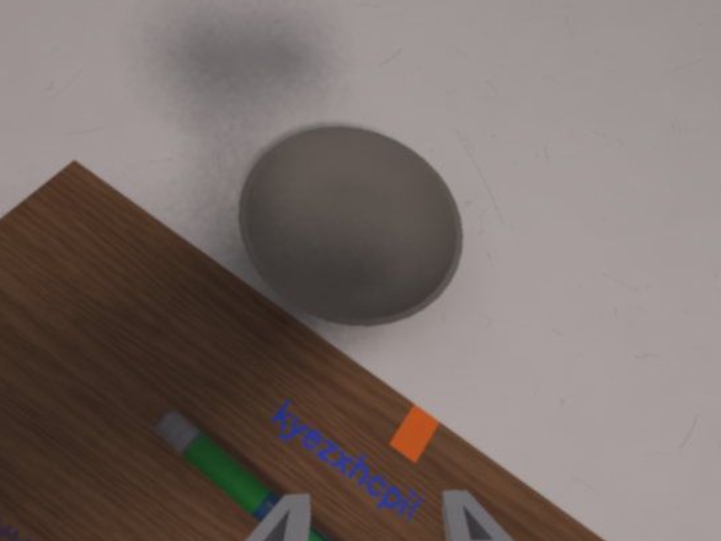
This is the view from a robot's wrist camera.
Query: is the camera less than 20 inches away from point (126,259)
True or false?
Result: True
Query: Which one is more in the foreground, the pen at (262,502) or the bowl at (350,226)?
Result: The pen
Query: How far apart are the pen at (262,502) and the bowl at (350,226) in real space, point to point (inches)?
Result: ~4.8 inches
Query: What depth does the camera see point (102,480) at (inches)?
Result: ~8.1 inches
